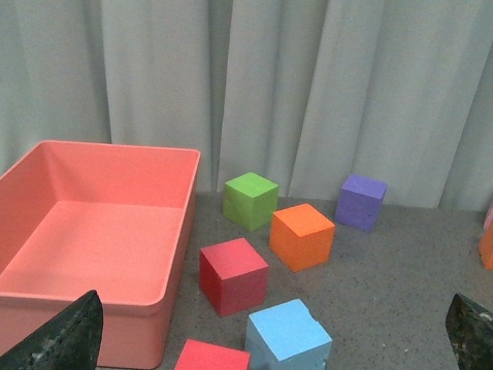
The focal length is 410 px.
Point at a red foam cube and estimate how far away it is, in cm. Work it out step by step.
Position in the image: (232, 269)
Edge pixels: (200, 285), (269, 268)
Apparent span = √((269 - 200)² + (285 - 268)²) = 71 px
Physical span ≈ 8.6 cm
Depth = focal length × physical span / apparent span = 410 × 8.6 / 71 = 49.7 cm
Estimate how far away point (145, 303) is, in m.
0.342
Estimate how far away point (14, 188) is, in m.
0.533
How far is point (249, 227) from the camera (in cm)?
62.3
